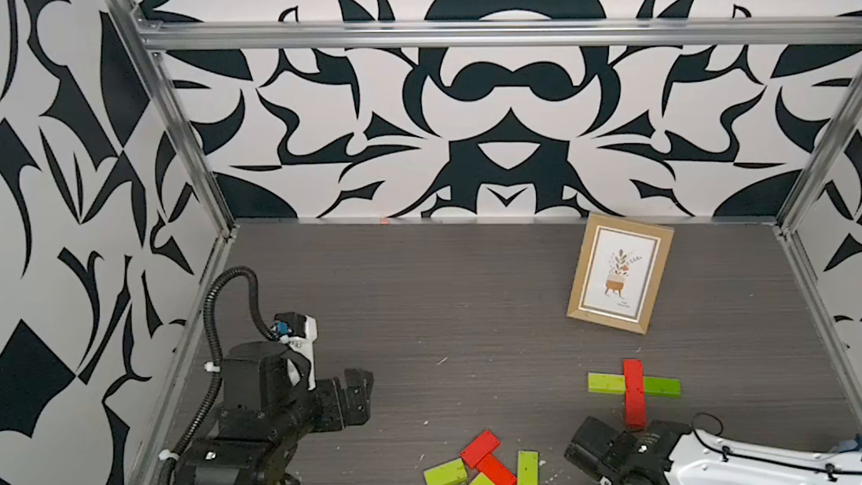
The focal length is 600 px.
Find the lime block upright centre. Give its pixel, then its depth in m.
(527, 457), 0.903 m
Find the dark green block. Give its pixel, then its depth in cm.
(658, 386), 98.1 cm
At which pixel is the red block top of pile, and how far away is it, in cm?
(486, 442), 92.7 cm
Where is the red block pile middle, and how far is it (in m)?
(490, 467), 0.915 m
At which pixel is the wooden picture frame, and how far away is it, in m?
(618, 276), 1.039 m
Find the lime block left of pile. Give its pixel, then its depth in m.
(451, 472), 0.891 m
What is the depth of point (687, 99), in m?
1.06
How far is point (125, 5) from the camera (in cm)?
89.7
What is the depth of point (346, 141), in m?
1.12
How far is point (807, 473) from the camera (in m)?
0.51
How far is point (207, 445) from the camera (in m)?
0.56
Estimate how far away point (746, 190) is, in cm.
121.5
